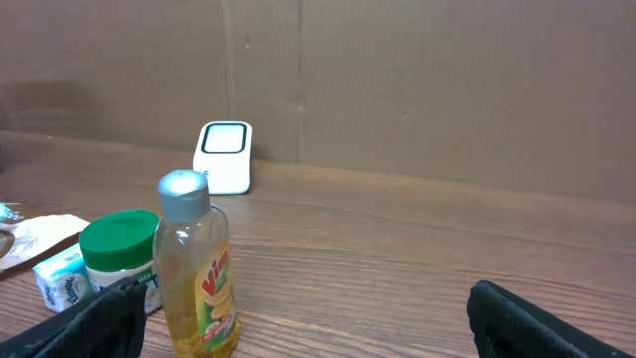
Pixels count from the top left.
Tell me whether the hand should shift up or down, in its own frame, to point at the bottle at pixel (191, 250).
down
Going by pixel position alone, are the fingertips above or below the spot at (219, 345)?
above
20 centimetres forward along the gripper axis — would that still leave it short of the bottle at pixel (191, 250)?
no
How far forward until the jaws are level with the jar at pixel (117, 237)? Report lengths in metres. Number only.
0.159
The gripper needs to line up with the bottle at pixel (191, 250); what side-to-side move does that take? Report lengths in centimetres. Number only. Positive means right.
-8.3
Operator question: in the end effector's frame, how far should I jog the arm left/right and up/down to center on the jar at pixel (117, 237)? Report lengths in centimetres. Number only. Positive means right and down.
(-17.3, 9.2)
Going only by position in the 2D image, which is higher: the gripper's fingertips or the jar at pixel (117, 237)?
the jar at pixel (117, 237)
